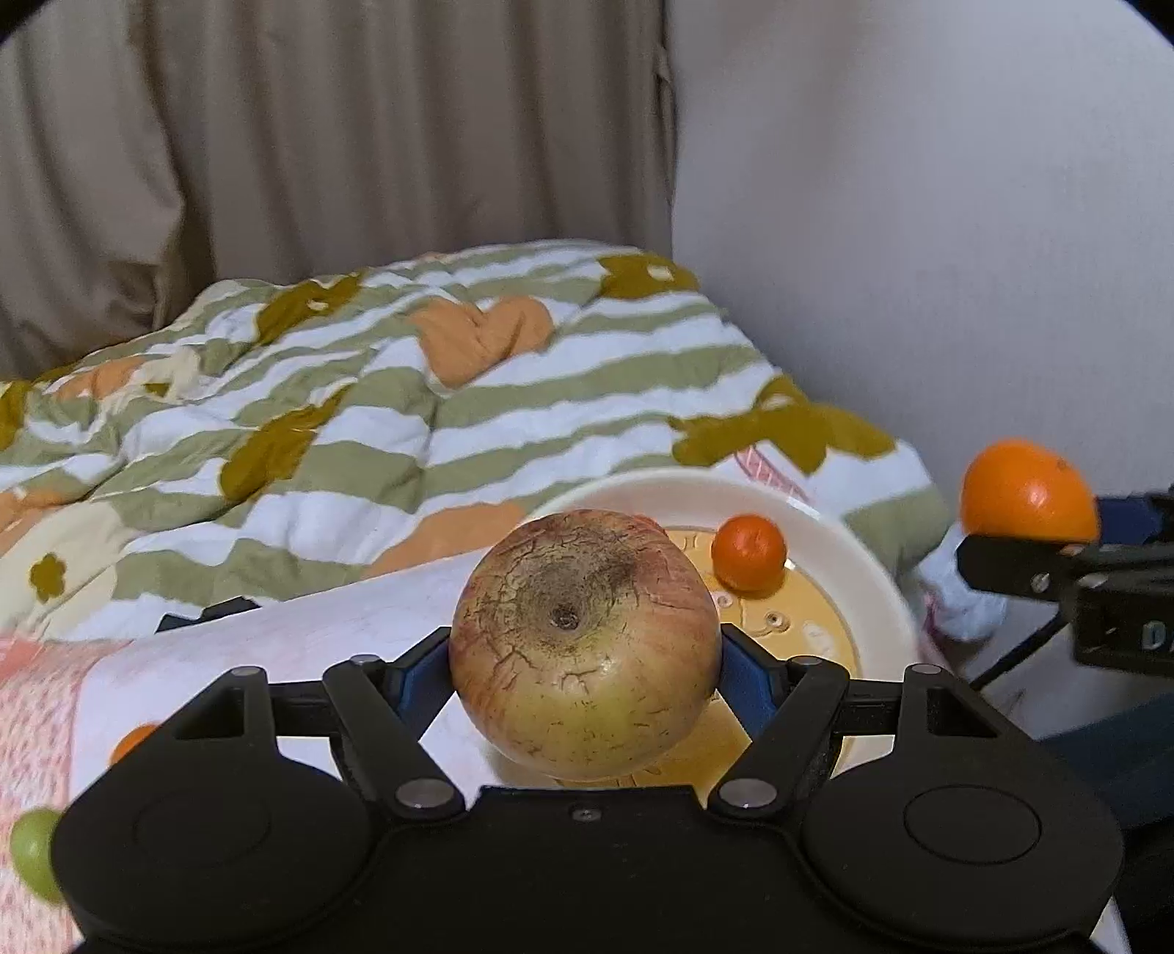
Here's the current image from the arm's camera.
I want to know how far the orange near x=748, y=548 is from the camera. around 252mm
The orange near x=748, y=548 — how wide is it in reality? around 37mm
